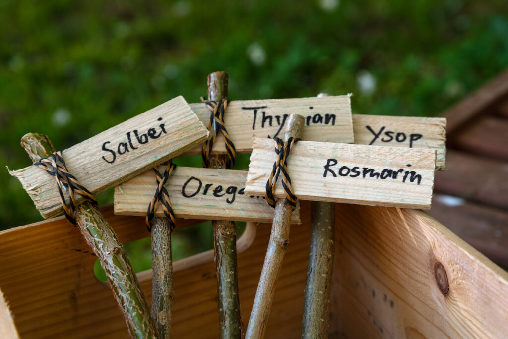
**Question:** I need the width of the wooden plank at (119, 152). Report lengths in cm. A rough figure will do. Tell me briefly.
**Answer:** Something like 4 centimeters.

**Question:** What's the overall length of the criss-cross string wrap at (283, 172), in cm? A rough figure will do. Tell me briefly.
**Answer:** Estimated 5 centimeters.

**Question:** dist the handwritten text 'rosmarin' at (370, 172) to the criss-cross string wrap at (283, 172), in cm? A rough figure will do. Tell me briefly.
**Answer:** Approximately 6 centimeters.

